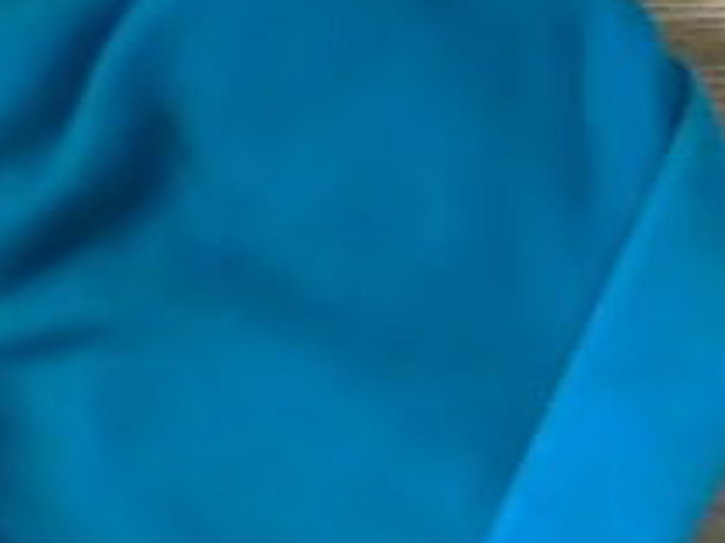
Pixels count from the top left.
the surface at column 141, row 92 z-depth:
27.8 cm
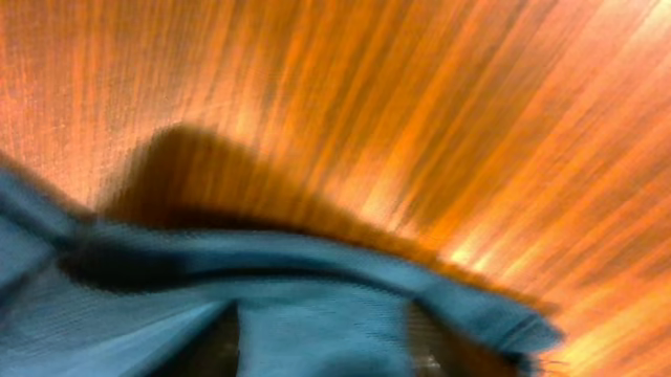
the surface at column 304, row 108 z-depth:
6.8 cm
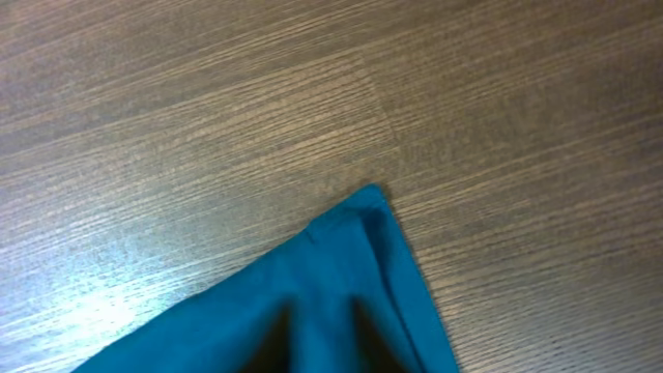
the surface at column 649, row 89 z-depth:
16.6 cm
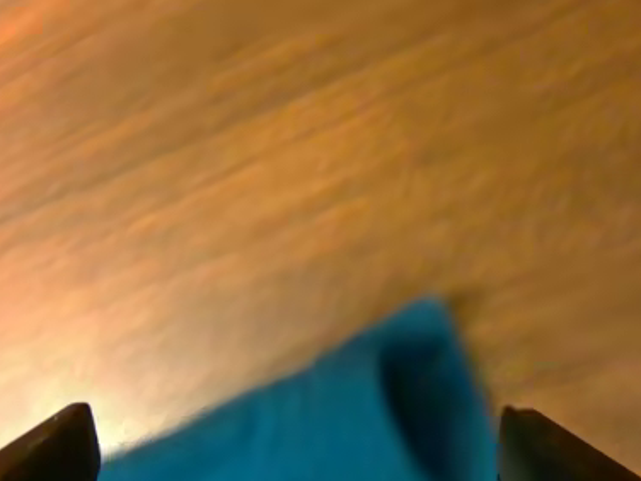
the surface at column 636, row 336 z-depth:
15.0 cm
